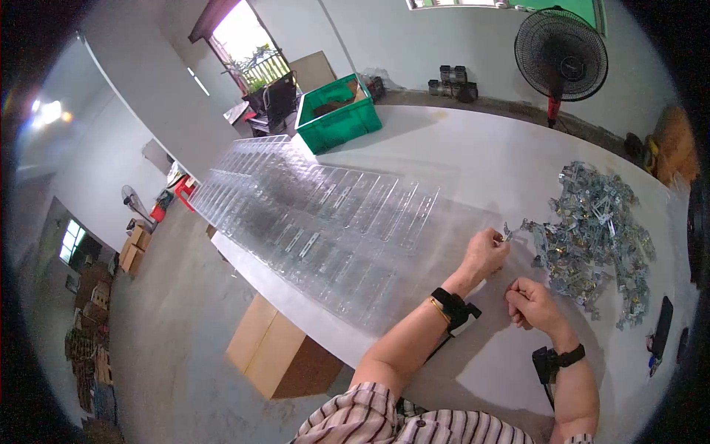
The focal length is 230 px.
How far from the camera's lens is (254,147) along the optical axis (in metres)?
0.709

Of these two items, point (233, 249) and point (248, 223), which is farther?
point (233, 249)

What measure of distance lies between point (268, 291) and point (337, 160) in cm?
49.6

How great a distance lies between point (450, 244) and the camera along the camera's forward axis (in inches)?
19.19

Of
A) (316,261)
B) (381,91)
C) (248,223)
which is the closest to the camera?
(316,261)

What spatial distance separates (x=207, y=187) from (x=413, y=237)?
0.767m

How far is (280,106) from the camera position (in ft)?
7.517

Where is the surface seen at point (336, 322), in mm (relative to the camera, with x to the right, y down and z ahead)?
(-54, 218, 510)

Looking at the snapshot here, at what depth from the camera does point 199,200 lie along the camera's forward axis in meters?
0.690

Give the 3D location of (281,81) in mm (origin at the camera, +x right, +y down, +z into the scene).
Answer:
(-817, -1558, 1923)

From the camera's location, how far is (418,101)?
2.348 metres

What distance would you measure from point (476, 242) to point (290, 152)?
0.593 metres

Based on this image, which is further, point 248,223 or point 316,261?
point 248,223

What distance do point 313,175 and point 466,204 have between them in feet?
1.500

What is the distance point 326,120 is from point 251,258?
561 millimetres

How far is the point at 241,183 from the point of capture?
2.045 feet

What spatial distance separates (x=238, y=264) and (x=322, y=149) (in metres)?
0.549

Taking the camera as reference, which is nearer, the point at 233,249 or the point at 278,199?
the point at 278,199

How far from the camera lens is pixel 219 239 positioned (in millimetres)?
881

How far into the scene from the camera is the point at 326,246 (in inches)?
20.92

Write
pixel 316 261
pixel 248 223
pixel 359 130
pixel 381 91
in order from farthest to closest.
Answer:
pixel 381 91, pixel 359 130, pixel 248 223, pixel 316 261

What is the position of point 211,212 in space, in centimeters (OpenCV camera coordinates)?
(-46.7, -5.7, 61.2)

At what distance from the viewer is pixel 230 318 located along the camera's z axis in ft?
4.211
